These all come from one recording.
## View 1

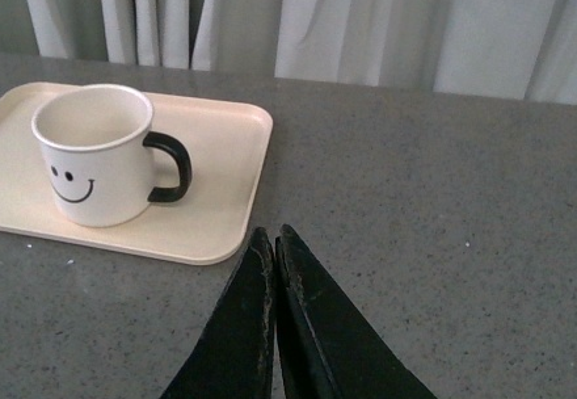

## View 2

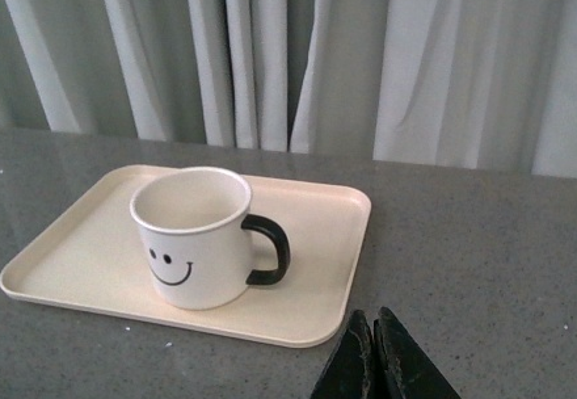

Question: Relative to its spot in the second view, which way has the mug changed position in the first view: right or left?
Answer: left

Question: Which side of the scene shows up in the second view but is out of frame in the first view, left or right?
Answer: left

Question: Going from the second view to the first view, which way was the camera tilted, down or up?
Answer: down

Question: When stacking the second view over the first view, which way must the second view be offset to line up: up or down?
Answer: up

